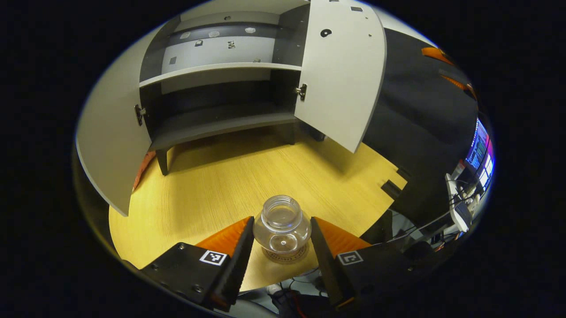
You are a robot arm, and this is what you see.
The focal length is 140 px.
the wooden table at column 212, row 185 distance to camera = 301 mm
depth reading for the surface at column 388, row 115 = 690 mm
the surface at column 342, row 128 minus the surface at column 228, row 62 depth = -145 mm
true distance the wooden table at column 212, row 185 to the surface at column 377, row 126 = 965 mm
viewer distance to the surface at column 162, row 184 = 272 mm
